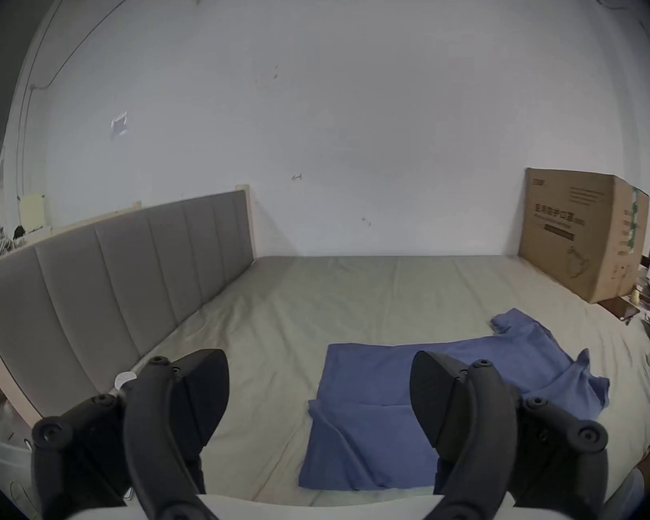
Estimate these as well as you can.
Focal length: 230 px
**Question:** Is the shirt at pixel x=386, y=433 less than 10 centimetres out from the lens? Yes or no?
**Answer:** No.

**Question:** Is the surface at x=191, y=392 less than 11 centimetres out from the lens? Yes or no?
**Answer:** Yes.

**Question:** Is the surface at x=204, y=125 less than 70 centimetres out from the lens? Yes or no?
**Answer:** No.

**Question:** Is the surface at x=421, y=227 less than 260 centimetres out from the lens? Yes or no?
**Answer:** Yes.

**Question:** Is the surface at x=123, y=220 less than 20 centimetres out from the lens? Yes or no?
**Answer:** No.

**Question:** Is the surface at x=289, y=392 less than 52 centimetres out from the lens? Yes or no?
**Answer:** Yes.

